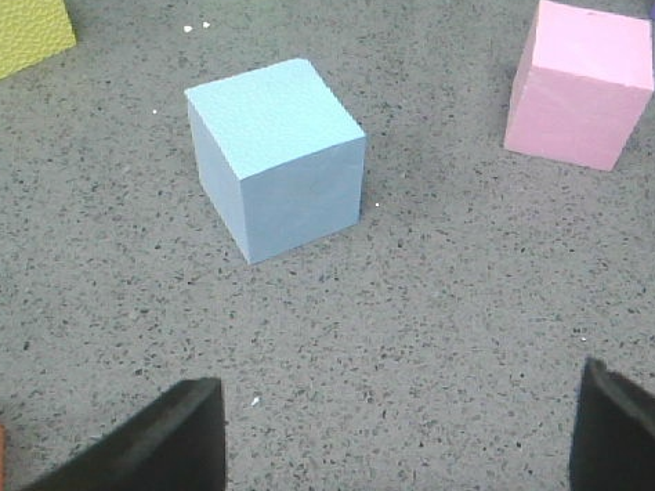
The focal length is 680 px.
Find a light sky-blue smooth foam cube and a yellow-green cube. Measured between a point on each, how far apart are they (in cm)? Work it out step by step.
Light sky-blue smooth foam cube: pixel (279, 147), depth ≈ 28.6 cm
Yellow-green cube: pixel (13, 21), depth ≈ 36.1 cm
Difference across the image ≈ 17.3 cm
Depth difference = 36.1 − 28.6 = 7.5 cm
Straight-line distance = √(difference across the image² + depth difference²) = √(17.3² + 7.5²) = 18.9 cm
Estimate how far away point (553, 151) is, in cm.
38.0
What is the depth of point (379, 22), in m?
0.44
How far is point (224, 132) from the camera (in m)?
0.29
